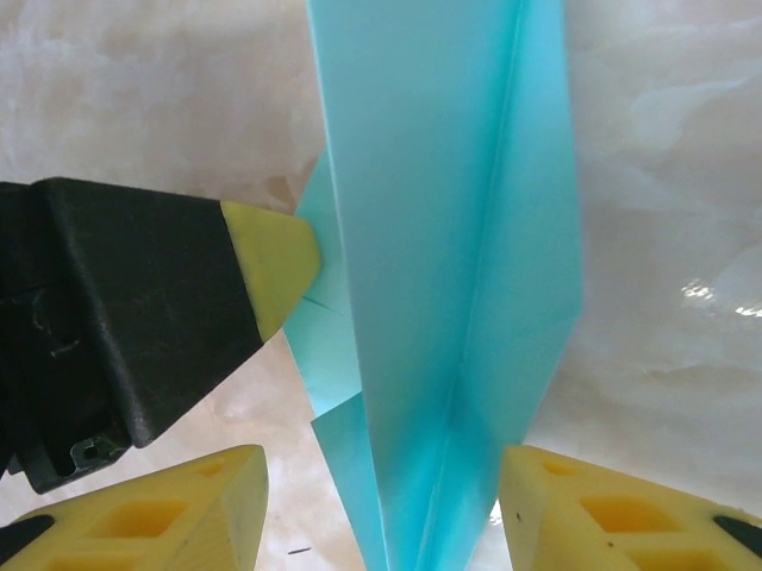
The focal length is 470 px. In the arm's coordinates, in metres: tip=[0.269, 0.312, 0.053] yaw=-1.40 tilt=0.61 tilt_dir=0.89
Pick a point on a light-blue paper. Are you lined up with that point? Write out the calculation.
Light-blue paper: pixel (430, 330)
Where the gripper would land, going straight down: (430, 428)
Error right in the picture ≈ 0.001 m
Error up in the picture ≈ 0.026 m
Picture right, in the arm's axes = (cos(yaw), sin(yaw)) = (cos(-1.40), sin(-1.40)) = (0.170, -0.985)
Picture up, in the arm's axes = (-sin(yaw), cos(yaw)) = (0.985, 0.170)
Move = error right · picture right + error up · picture up = 0.001 · (0.170, -0.985) + 0.026 · (0.985, 0.170) = (0.026, 0.003) m
New position = tip + move = (0.269, 0.312) + (0.026, 0.003) = (0.295, 0.315) m
Length of the move = √(0.026² + 0.003²) = 0.026 m
Lined up (within 0.02 m)? 0.026 ≥ 0.02, so no
